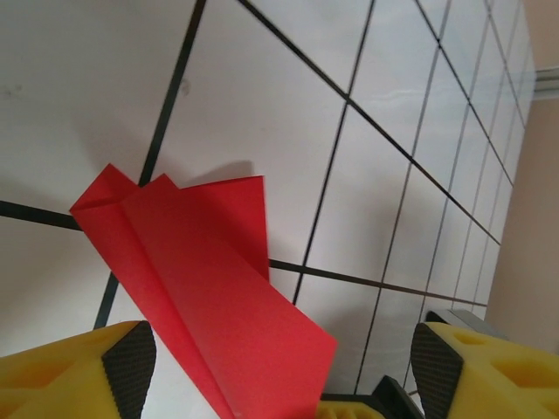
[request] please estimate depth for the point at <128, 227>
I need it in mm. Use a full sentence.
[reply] The depth of the point at <128, 227> is 111 millimeters.
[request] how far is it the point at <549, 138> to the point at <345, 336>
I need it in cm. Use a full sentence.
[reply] The estimated distance from the point at <345, 336> to the point at <549, 138> is 60.8 centimeters.
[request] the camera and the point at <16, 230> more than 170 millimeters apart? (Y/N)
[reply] N
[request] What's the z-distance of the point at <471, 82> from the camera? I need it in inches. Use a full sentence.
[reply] Seen from the camera, the point at <471, 82> lies at a depth of 13.6 inches.
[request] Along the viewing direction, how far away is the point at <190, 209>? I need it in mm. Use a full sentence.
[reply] In camera coordinates, the point at <190, 209> has a depth of 127 millimeters.
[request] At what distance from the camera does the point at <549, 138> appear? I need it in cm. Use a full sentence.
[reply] The point at <549, 138> sits 60.2 centimeters from the camera.
